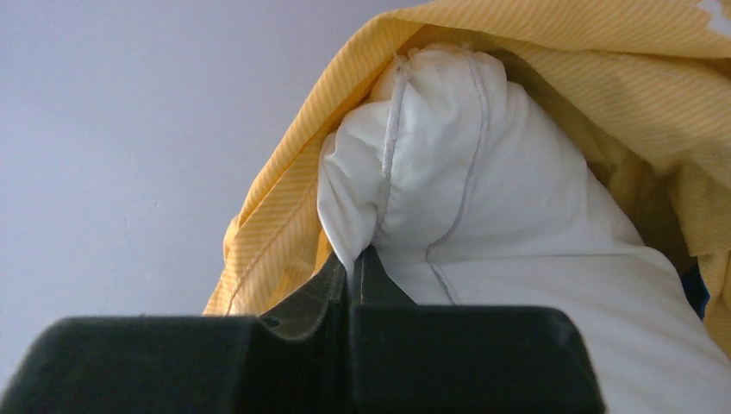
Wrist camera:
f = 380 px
1. please estimate depth for the surface at x=117, y=288
23.6 inches
2. Let me know the depth of the surface at x=90, y=105.
20.0 inches
3. What distance is the surface at x=369, y=209 from the camera at?
5.2 inches
4. What depth does the camera see the surface at x=509, y=185 at?
5.7 inches
5. Camera distance of the surface at x=490, y=225?
5.9 inches
6. Depth to the surface at x=490, y=82, please.
5.3 inches
